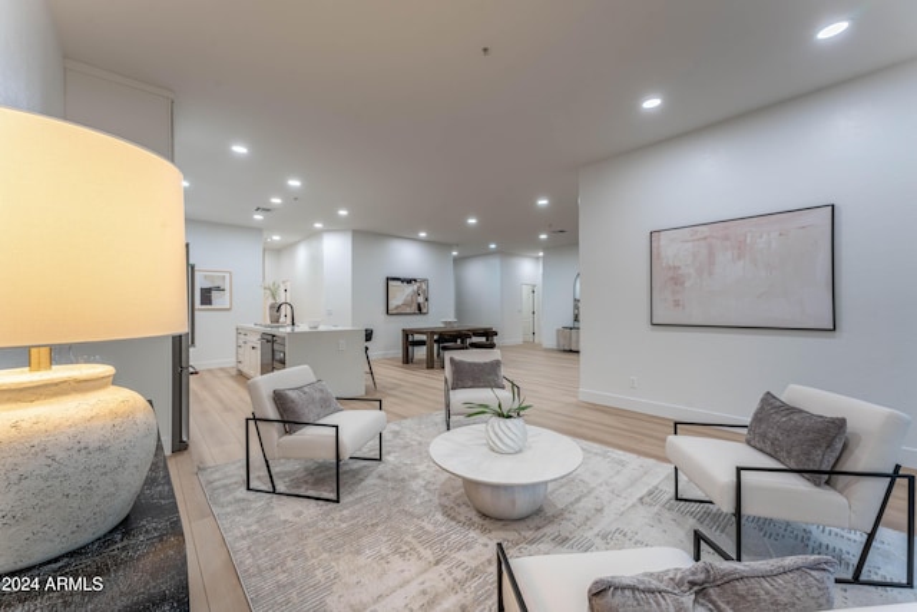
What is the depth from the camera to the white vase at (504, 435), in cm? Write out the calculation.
Opposite edges: (485, 435), (527, 435)
True size parallel to the image plane: about 26.3 cm
Size in pixels = 527 - 485 = 42 px
Focal length: about 380 px
Depth = focal length * true size / size in pixels = 380 * 26.3 / 42 = 238.0 cm
